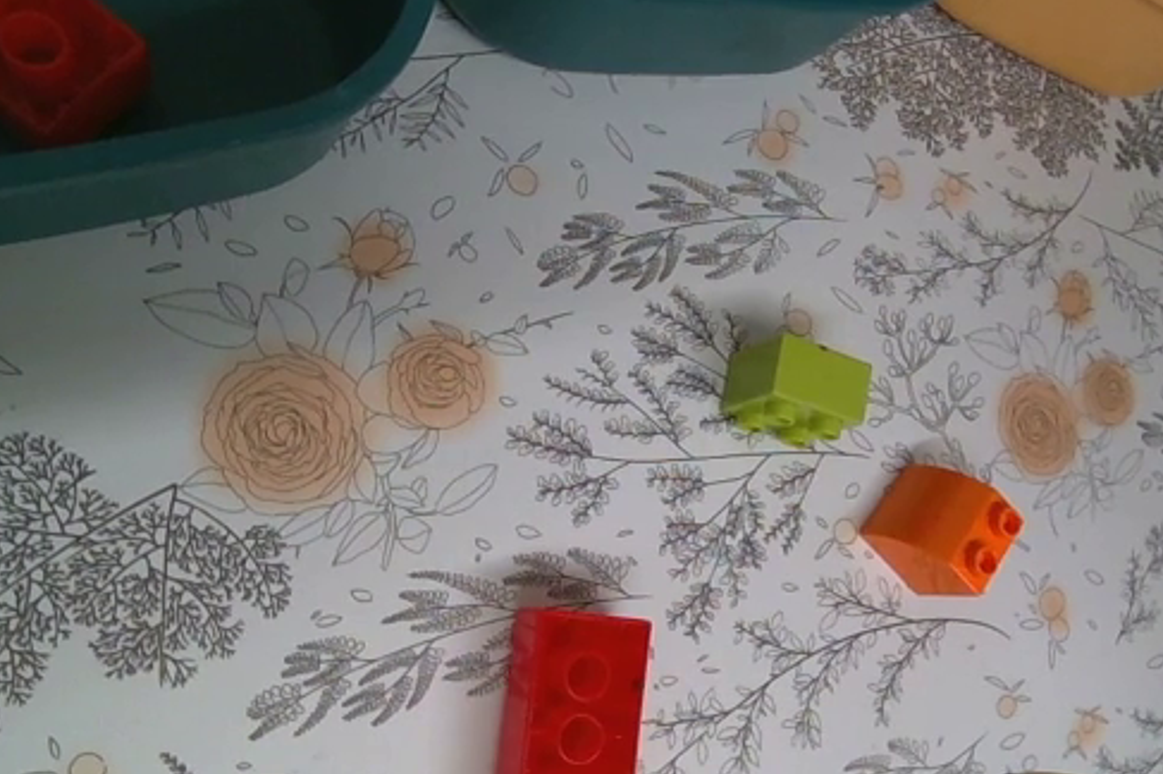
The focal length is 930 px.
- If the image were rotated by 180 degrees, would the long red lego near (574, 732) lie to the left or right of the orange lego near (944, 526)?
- right
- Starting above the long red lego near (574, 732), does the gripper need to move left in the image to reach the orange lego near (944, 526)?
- no
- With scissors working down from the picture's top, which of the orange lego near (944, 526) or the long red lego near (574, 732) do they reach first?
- the orange lego
